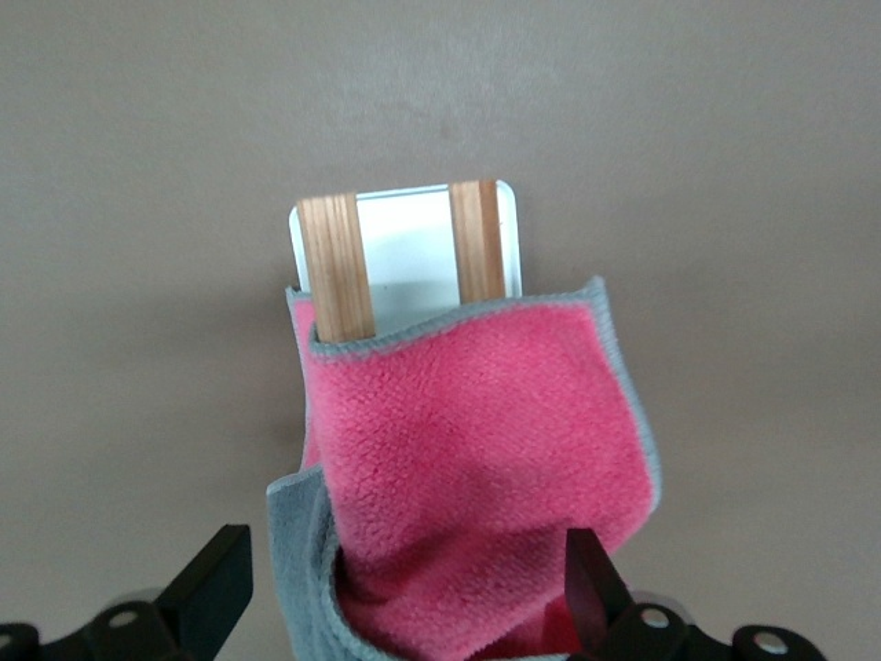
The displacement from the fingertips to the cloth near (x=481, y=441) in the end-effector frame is 21mm to the right, 33mm up and 9mm back.
